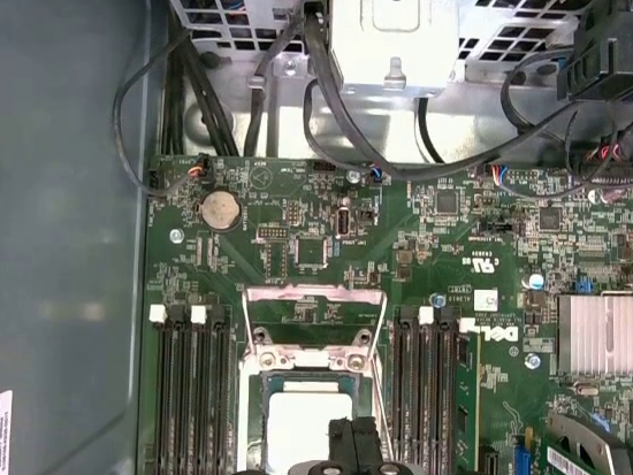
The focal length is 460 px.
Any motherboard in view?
Yes
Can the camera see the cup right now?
No
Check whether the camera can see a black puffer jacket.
No
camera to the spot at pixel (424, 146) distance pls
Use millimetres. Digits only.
265
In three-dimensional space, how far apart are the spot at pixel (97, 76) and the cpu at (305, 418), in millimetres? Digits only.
186
